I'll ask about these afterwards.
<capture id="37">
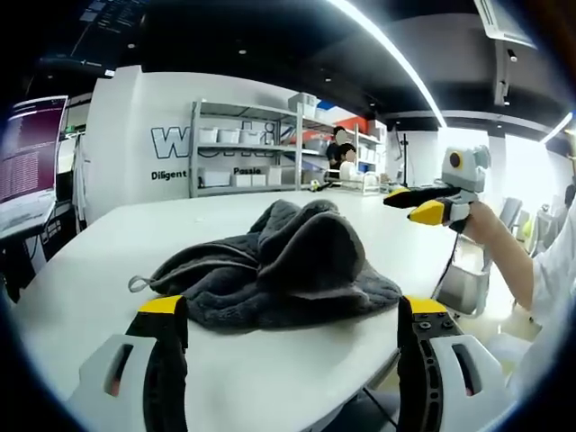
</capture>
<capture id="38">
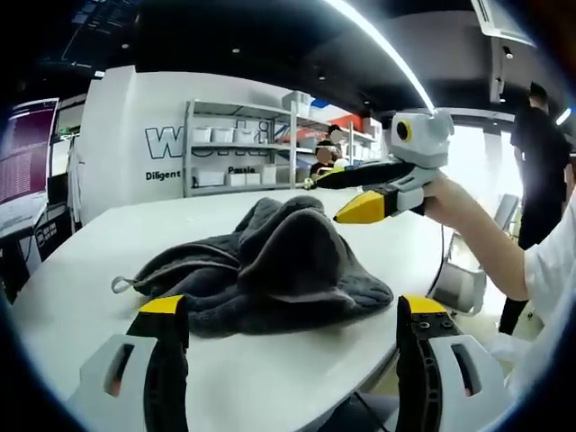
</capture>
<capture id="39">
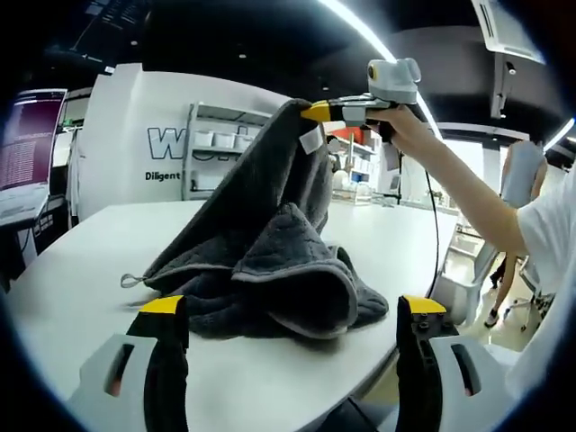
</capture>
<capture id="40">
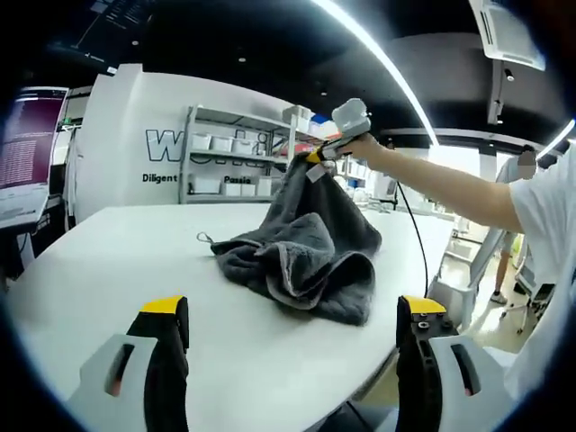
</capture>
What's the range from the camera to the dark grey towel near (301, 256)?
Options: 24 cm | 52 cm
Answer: 24 cm
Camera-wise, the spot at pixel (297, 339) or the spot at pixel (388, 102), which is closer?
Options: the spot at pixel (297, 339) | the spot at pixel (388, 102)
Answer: the spot at pixel (297, 339)
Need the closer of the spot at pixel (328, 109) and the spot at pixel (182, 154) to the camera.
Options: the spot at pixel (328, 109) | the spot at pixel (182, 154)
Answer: the spot at pixel (182, 154)
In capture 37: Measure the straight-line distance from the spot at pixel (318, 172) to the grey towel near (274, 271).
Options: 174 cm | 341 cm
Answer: 341 cm
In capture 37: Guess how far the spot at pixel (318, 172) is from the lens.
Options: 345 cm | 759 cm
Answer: 345 cm
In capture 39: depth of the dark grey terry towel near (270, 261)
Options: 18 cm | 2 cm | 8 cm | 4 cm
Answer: 18 cm
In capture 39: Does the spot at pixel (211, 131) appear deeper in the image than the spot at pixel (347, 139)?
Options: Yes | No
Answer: No
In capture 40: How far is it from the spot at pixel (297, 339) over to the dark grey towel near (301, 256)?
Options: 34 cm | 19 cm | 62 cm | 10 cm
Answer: 10 cm
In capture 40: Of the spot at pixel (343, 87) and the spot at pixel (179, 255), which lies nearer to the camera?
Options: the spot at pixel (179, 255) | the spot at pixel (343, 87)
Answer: the spot at pixel (179, 255)
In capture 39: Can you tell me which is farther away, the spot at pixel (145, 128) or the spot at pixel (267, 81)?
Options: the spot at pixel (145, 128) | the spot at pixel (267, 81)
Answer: the spot at pixel (267, 81)
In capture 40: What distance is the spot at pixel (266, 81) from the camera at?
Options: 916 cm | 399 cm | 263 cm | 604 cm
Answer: 263 cm
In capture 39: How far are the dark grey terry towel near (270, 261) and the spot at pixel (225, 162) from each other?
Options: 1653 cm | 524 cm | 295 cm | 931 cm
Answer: 295 cm
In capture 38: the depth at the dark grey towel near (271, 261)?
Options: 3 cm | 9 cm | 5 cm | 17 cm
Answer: 17 cm
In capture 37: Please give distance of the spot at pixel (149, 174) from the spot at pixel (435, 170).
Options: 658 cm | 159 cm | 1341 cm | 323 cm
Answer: 658 cm
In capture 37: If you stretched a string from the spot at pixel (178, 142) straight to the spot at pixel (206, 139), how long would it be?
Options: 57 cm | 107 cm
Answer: 57 cm
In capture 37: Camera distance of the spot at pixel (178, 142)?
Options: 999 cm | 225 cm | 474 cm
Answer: 225 cm
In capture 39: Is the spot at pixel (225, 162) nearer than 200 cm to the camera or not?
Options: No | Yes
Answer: No
